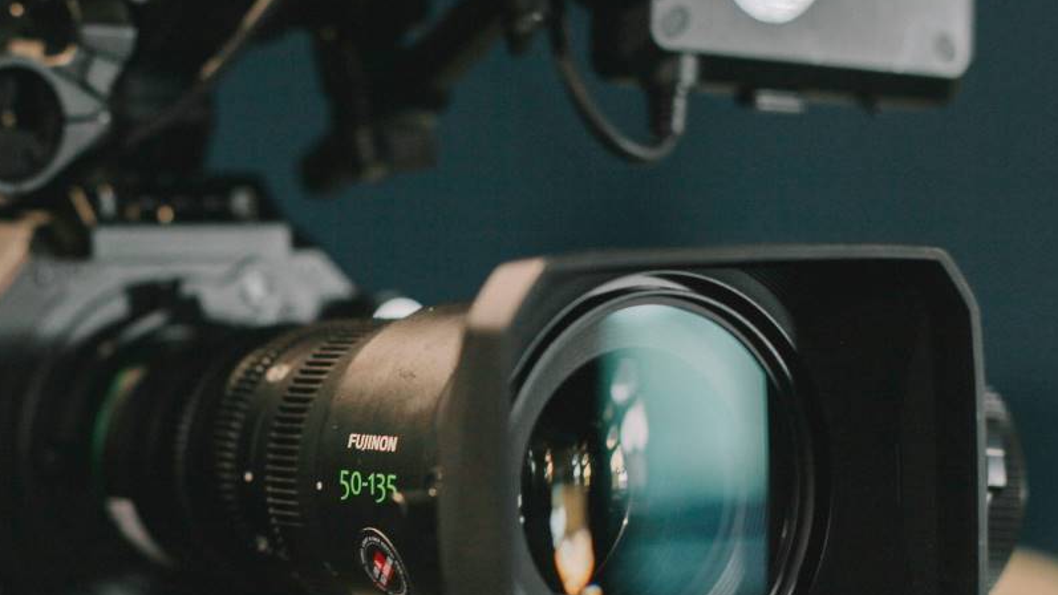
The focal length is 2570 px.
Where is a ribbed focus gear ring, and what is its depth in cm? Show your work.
Position in the image: (275, 437)
Opposite edges: (239, 539), (307, 330)
Size in pixels = √((307 − 239)² + (539 − 330)²) = 220 px
Actual size ≈ 5.9 cm
Distance = focal length × actual size / size in pixels = 2570 × 5.9 / 220 = 68.9 cm
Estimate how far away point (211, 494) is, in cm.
71.8
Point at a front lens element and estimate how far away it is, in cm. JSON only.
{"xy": [655, 472], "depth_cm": 63.0}
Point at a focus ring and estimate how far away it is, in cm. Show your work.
Position in the image: (295, 428)
Opposite edges: (271, 549), (333, 327)
Size in pixels = √((333 − 271)² + (549 − 327)²) = 230 px
Actual size ≈ 6.0 cm
Distance = focal length × actual size / size in pixels = 2570 × 6.0 / 230 = 67.0 cm
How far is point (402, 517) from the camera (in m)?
0.597
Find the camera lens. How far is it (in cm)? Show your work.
Position in the image: (580, 442)
Opposite edges: (108, 442), (795, 504)
Size in pixels = √((795 − 108)² + (504 − 442)²) = 690 px
Actual size ≈ 16.9 cm
Distance = focal length × actual size / size in pixels = 2570 × 16.9 / 690 = 62.9 cm
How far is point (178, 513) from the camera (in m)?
0.734
